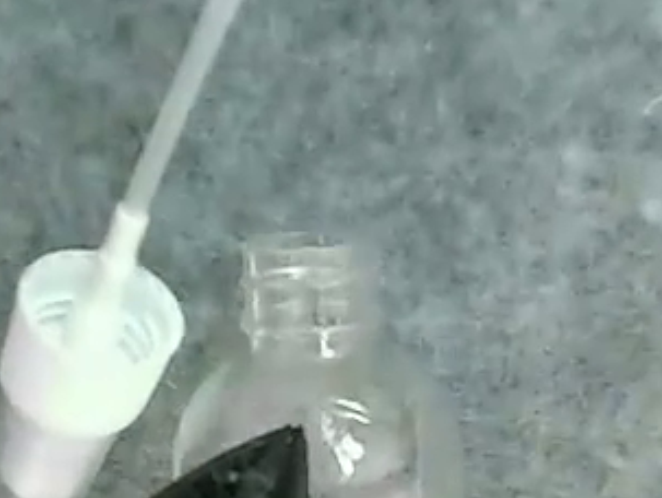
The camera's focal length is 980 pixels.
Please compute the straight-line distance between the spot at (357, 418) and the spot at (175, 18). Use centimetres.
I'd say 6.6 centimetres.

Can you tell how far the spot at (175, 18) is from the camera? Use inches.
About 5.0 inches from the camera.

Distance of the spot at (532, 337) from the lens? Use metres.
It's about 0.145 metres away.

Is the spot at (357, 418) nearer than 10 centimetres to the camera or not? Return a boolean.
False

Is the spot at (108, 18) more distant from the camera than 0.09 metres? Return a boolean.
True

